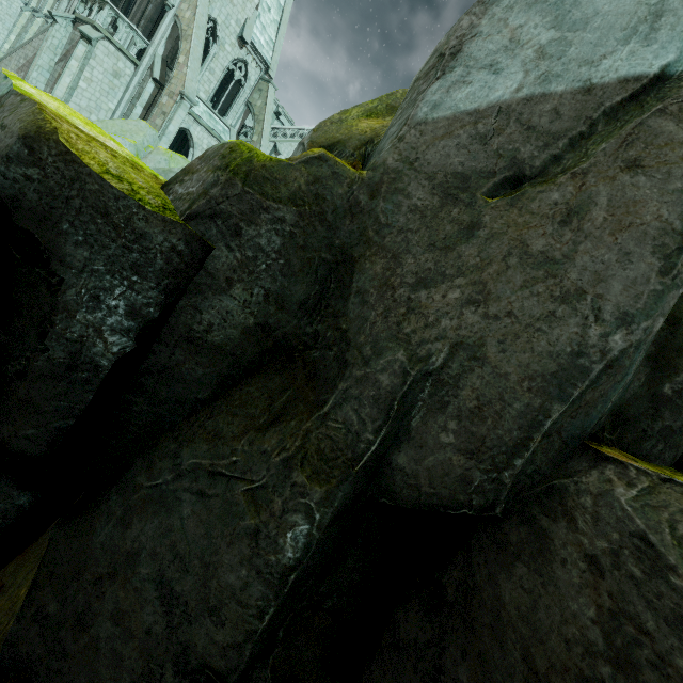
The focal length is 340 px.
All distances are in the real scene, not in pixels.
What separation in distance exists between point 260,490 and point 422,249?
195cm

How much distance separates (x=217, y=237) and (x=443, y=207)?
1627mm

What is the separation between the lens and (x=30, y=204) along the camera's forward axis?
204 centimetres

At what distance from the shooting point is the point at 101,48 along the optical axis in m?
19.8

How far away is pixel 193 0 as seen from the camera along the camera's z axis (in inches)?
800

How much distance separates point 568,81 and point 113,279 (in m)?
3.33

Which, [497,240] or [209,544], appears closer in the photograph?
[497,240]

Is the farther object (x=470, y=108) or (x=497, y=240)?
(x=470, y=108)

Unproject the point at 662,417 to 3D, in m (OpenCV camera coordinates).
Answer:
(2.11, 0.50, 2.24)

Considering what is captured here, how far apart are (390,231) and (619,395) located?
1821 millimetres

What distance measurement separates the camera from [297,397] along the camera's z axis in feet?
8.29

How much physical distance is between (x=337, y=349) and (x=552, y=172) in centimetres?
185

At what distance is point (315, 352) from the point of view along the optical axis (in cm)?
272

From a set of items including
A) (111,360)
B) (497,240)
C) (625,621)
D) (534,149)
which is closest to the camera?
(625,621)

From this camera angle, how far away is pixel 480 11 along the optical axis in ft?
8.62

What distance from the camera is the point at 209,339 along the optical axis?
2.70 m

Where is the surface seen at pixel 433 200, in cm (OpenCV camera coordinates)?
(65, -99, 240)

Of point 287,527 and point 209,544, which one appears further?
point 209,544

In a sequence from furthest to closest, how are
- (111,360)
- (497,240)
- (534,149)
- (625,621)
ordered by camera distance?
(111,360)
(534,149)
(497,240)
(625,621)

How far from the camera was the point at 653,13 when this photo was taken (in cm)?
217

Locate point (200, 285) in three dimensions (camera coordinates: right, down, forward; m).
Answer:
(-1.06, -0.42, 2.57)

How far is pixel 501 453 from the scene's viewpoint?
2039mm

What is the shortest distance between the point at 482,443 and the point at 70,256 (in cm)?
284
